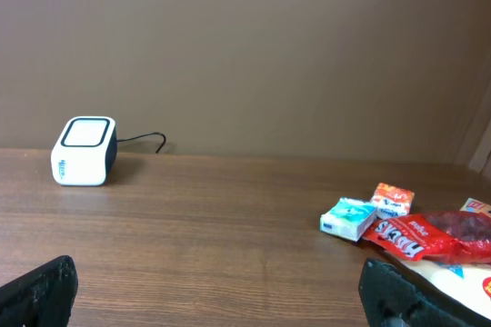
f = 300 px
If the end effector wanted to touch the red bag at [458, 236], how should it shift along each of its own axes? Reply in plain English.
Move the gripper 26 cm right, 14 cm down and 19 cm forward.
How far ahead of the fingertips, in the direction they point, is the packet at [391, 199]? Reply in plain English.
Around 32 cm to go.
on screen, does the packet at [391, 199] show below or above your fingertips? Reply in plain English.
In the picture, the packet at [391, 199] is above the fingertips.
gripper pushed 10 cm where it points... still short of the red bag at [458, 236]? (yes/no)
yes
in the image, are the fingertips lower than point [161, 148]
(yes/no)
Yes.
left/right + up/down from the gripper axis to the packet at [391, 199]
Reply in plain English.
To center the packet at [391, 199] on the tool axis, the gripper moves 27 cm right and 17 cm down.
